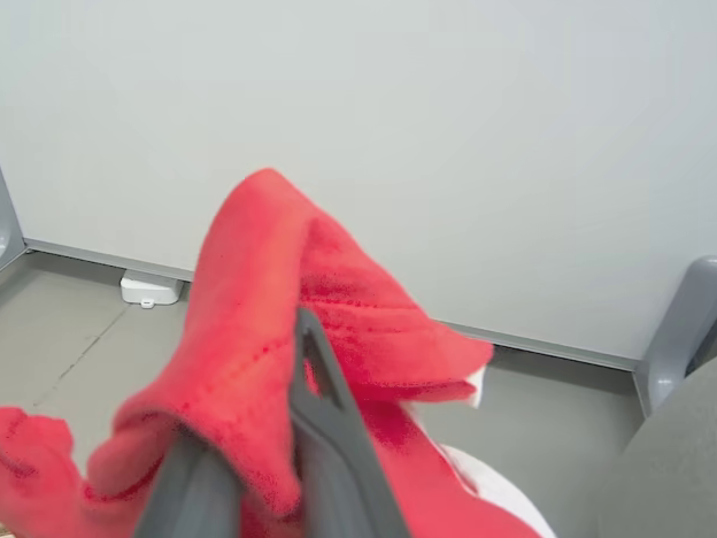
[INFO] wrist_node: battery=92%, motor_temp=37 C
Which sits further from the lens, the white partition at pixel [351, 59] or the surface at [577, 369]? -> surface at [577, 369]
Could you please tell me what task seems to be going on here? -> The gripper seems to be holding up or moving a piece of red fabric.
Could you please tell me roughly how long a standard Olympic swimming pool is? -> 50 metres
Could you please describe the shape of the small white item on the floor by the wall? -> It is a low, box-like shape with rounded corners.
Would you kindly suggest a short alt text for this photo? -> Gripper holding red cloth near a pale wall
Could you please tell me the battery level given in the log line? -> The battery level is 92%.
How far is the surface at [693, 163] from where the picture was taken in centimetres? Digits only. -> 59.7
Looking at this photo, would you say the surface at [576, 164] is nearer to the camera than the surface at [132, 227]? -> Yes.
